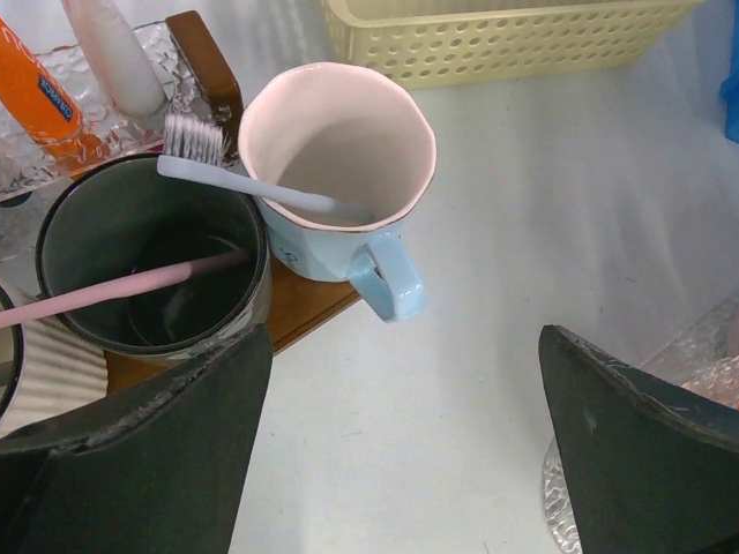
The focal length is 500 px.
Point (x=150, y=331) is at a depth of 29 cm.
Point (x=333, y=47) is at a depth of 36 cm.
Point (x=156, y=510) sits 9 cm from the camera.
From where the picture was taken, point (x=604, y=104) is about 41 cm away.
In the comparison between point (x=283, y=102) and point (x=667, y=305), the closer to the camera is point (x=283, y=102).
